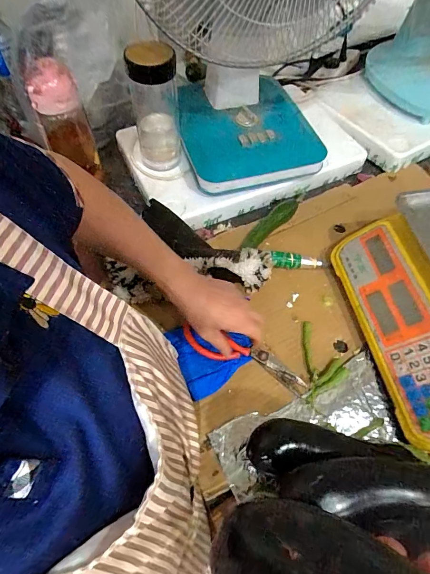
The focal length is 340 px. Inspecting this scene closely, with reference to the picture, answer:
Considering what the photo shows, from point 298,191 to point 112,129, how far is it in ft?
1.38

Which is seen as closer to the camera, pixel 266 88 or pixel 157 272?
pixel 157 272

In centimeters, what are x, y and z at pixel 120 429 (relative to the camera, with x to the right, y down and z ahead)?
(-6.4, 9.6, 23.1)

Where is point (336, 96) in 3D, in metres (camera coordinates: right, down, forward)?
(0.292, -0.458, 0.818)

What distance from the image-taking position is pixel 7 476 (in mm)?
178

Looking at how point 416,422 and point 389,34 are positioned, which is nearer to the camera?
point 416,422

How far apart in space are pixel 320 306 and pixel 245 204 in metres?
0.24

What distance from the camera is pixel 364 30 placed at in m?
1.05

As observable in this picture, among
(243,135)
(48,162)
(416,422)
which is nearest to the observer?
(48,162)

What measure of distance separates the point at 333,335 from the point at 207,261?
0.726ft

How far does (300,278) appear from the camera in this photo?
0.57 m

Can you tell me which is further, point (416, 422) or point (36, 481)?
point (416, 422)

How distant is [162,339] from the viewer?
327mm

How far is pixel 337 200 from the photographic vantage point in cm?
66.3

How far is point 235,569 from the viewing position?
196mm

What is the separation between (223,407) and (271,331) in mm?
141

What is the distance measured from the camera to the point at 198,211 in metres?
0.61

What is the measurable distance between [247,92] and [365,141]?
27.6 centimetres

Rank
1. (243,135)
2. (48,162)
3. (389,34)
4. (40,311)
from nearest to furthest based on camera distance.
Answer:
(40,311) → (48,162) → (243,135) → (389,34)

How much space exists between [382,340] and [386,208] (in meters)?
0.32

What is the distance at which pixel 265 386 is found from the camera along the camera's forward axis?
1.540 feet

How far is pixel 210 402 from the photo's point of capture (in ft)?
1.50

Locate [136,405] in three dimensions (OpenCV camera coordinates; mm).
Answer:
(-56, 84, 242)
